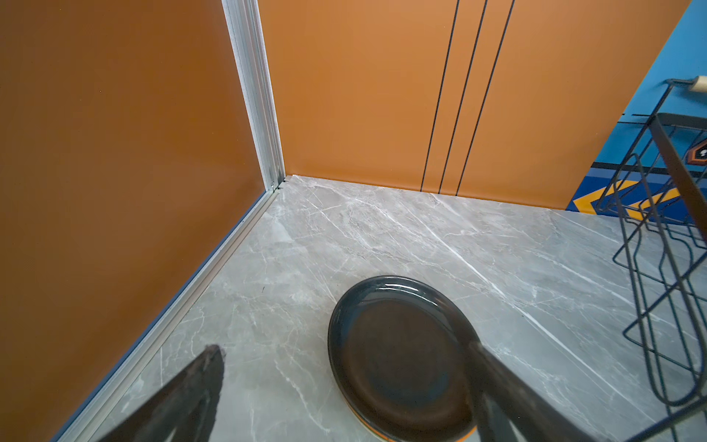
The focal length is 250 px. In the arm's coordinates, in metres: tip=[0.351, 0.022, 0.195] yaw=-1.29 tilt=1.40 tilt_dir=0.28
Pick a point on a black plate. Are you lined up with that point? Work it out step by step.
Black plate: pixel (398, 359)
Going straight down, the gripper lands: below the picture
Error right in the picture ≈ 0.057 m
Error up in the picture ≈ 0.070 m
Picture right, in the arm's axes = (cos(yaw), sin(yaw)) = (cos(-1.29), sin(-1.29)) = (0.277, -0.961)
Picture up, in the arm's axes = (-sin(yaw), cos(yaw)) = (0.961, 0.277)
Move = error right · picture right + error up · picture up = 0.057 · (0.277, -0.961) + 0.070 · (0.961, 0.277) = (0.083, -0.035) m
New position = tip + move = (0.351, 0.022) + (0.083, -0.035) = (0.434, -0.013) m
Distance to move = √(0.083² + (-0.035)²) = 0.090 m
Lined up (within 0.02 m)? 0.090 ≥ 0.02, so no
